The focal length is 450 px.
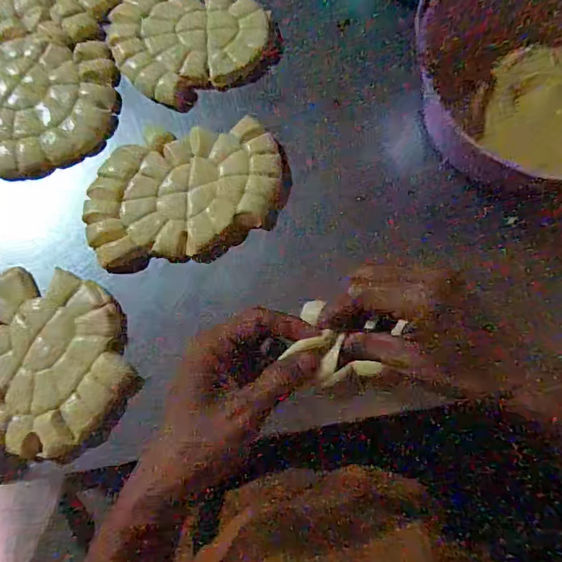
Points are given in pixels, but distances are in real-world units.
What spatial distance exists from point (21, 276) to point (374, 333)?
0.43 metres

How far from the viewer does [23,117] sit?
560 mm

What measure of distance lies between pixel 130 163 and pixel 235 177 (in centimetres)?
13.4

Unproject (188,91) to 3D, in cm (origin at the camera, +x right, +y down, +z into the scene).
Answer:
(-12.1, -24.8, 57.2)

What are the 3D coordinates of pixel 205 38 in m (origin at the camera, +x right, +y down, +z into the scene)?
(-0.101, -0.322, 0.579)

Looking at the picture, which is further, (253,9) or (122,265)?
(253,9)

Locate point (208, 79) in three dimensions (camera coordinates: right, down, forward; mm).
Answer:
(-96, -264, 574)

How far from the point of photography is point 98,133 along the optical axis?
56.8 cm

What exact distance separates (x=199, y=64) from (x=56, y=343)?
1.290 feet

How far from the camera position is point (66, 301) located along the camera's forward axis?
51.4 centimetres

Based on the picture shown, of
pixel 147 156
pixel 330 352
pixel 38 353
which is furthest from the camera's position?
pixel 147 156

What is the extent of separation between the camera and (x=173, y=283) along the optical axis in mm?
533

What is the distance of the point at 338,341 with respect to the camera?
31.3 cm

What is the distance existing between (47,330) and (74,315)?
0.111ft

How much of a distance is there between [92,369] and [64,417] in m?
0.06

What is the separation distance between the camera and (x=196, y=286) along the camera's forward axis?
534mm

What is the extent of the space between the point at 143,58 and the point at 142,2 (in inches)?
3.21

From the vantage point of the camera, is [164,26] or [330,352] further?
[164,26]

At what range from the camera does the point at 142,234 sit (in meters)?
0.53

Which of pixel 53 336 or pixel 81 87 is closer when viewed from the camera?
pixel 53 336

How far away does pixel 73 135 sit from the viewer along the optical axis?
22.12 inches

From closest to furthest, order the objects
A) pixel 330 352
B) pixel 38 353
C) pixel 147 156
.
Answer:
pixel 330 352 → pixel 38 353 → pixel 147 156

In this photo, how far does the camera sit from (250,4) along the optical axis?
23.39 inches
